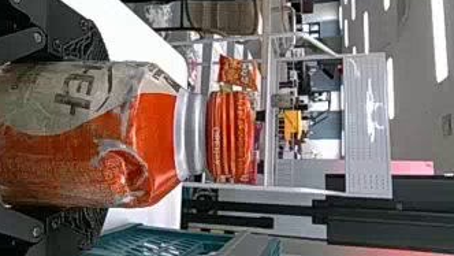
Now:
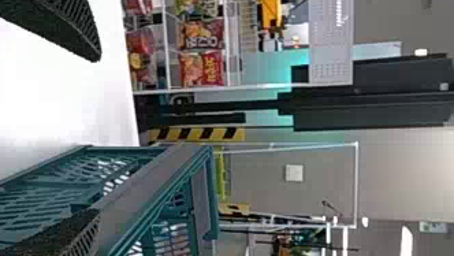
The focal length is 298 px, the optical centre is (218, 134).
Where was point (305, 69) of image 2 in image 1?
[342, 178]
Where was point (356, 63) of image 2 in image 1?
[394, 178]
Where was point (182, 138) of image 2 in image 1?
hidden
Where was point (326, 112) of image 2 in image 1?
[365, 226]
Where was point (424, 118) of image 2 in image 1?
out of view
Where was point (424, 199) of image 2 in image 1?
out of view
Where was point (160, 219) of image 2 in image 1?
out of view
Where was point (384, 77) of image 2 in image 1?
[427, 194]
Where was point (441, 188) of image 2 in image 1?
out of view
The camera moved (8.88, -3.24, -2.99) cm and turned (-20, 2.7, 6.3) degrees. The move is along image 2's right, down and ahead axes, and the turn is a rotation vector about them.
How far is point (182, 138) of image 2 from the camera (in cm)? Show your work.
In image 1: hidden, so can't triangulate
Estimated depth ≈ 243.8 cm
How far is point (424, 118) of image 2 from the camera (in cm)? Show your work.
In image 1: out of view, so can't triangulate
Estimated depth ≈ 138.5 cm
